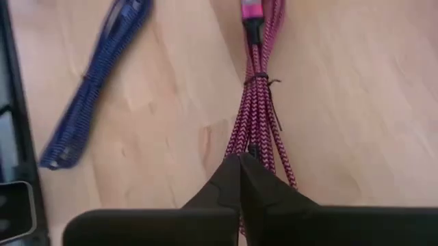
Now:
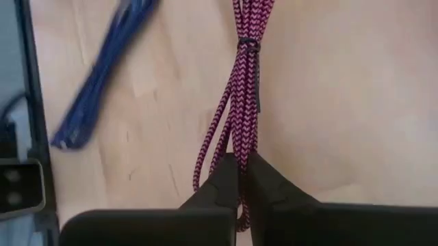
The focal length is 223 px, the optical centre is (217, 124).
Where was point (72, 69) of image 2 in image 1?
[60, 81]
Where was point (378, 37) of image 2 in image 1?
[380, 50]
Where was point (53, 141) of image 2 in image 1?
[42, 159]
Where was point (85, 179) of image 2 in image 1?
[78, 198]
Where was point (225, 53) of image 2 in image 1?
[224, 65]
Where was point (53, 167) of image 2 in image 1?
[42, 186]
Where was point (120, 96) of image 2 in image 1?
[113, 110]
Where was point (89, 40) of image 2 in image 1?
[77, 50]
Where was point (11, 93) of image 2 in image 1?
out of view
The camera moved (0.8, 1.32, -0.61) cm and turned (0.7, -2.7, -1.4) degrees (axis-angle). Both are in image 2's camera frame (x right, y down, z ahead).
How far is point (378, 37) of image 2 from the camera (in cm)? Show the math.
In image 1: (380, 50)
Lens distortion: small
Without the rotation = (380, 50) rotated by (-0.7, 2.7, 1.4) degrees = (398, 55)
Disparity in x = 398 - 378 = 20 px
Pixels from centre = 398 - 217 = 181 px
Depth = (focal length × move right - pixels from centre × move ahead) / disparity = (223 × 0.8 - 181 × (-0.61)) / 20 = (178.4 - (-110.41)) / 20 = 288.81 / 20 = 14.4 cm
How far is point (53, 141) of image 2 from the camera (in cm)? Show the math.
In image 1: (42, 159)
Lens distortion: small
Without the rotation = (42, 159) rotated by (-0.7, 2.7, 1.4) degrees = (57, 157)
Disparity in y = 157 - 141 = 16 px
Pixels from centre = 157 - 124 = 33 px
Depth = (focal length × move down - pixels from centre × move ahead) / disparity = (223 × 1.32 - 33 × (-0.61)) / 16 = (294.36 - (-20.13)) / 16 = 314.49 / 16 = 19.7 cm
